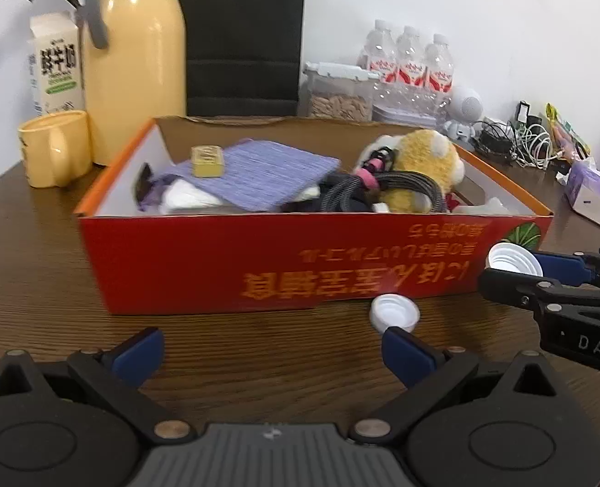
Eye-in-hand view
Query: Relative to the camera, is pixel <347, 404> farther off than pixel <345, 112>?
[a] No
[b] Yes
Result: [a] No
Query: Relative to the camera, is pixel <417, 410> farther off than pixel <426, 163>?
[a] No
[b] Yes
Result: [a] No
Query: Relative to the camera, is pixel <451, 283> farther off than pixel <297, 448>?
[a] Yes
[b] No
Result: [a] Yes
Query: does pixel <297, 156> sit further than 50cm away from the lens
[a] Yes
[b] No
Result: [b] No
Query: Quick check: how far is pixel <297, 448> from pixel <347, 404>?
[a] 18.3cm
[b] 11.6cm
Result: [b] 11.6cm
Query: how far between pixel <297, 156> and pixel <451, 283>
[a] 15.2cm
[b] 106.1cm
[c] 29.1cm
[d] 55.6cm
Result: [a] 15.2cm
Query: Length of the straight line joining pixel <426, 163> and pixel <345, 112>?
[a] 28.2cm
[b] 82.0cm
[c] 48.1cm
Result: [a] 28.2cm
